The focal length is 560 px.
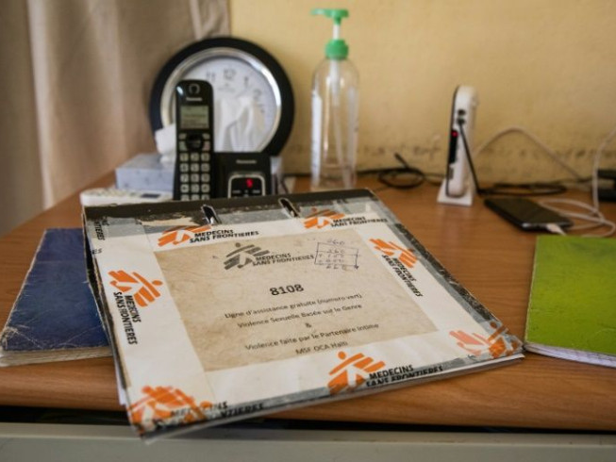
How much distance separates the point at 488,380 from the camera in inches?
17.7

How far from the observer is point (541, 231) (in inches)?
31.0

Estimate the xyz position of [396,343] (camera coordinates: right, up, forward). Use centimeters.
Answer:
(7, -9, 46)

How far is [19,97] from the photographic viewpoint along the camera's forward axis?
3.29 ft

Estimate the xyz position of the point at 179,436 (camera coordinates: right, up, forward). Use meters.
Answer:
(-0.10, -0.15, 0.42)

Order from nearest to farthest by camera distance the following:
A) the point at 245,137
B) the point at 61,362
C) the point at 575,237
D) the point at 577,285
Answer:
1. the point at 61,362
2. the point at 577,285
3. the point at 575,237
4. the point at 245,137

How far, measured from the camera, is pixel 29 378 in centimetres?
44

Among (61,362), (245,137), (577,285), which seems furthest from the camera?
(245,137)

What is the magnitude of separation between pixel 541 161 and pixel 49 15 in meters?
0.89

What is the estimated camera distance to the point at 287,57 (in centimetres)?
99

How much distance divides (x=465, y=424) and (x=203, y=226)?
0.30 metres

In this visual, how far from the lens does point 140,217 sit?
56 cm

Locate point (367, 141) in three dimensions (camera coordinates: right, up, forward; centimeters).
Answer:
(11, 16, 103)

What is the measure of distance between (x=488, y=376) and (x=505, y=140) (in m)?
0.67

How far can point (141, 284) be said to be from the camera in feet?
1.58

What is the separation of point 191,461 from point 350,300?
19 cm

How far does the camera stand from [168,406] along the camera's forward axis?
0.38 meters

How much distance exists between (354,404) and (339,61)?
61cm

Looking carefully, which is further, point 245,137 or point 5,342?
point 245,137

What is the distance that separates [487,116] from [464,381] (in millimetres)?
677

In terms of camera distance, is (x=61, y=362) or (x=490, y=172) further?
(x=490, y=172)

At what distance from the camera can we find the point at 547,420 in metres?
0.43

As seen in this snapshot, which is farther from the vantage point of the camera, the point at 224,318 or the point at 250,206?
the point at 250,206
